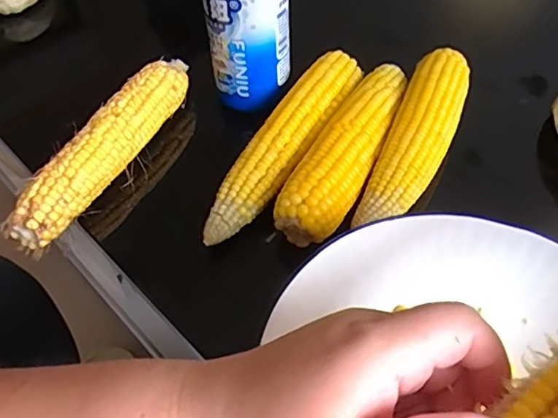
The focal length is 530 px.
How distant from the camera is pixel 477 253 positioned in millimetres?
293

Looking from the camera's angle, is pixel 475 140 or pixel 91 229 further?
pixel 475 140

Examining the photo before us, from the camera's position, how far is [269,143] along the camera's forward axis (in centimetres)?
38.2

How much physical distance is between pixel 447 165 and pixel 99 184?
2.495 meters

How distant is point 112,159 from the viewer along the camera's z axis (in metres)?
0.394

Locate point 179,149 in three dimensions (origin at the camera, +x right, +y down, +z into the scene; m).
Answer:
(-0.089, -0.054, 0.474)

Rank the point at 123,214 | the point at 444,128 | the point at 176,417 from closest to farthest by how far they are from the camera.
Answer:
the point at 176,417 < the point at 444,128 < the point at 123,214

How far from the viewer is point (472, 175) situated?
264.1 cm

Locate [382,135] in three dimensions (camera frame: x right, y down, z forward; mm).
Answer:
(76, -55, 391)

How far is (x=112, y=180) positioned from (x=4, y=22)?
31.3cm

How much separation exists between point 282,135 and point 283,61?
84 millimetres

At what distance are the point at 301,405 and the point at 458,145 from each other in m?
2.602

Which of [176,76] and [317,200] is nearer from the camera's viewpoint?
[317,200]

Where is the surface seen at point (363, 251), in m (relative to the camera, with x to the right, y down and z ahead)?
(0.046, 0.023, 0.289)

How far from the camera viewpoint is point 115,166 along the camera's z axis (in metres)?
0.398

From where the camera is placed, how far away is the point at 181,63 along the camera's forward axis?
1.530 ft

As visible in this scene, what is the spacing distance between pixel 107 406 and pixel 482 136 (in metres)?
2.616

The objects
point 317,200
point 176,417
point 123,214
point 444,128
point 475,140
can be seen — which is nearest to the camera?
point 176,417

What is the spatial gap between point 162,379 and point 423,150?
0.819ft

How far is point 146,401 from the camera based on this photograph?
19.0 cm

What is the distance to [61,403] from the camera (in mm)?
199

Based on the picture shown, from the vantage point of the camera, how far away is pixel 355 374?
0.560 feet

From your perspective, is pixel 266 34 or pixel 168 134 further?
pixel 168 134
